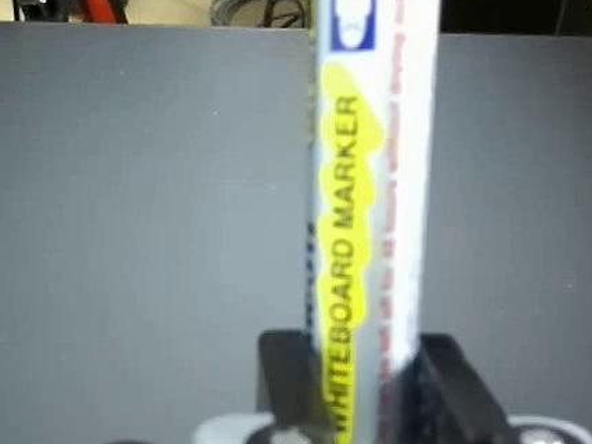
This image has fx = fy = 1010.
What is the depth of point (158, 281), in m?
0.408
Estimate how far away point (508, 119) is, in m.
0.422
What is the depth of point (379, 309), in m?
0.155
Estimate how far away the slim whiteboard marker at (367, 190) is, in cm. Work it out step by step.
Real size ≈ 1.7 cm
Endpoints: (313, 187), (427, 194)
Size in the image = √((427 − 313)² + (194 − 187)²) = 114 px
Depth = focal length × real size ÷ size in the image = 1010 × 1.7 ÷ 114 = 15.1 cm
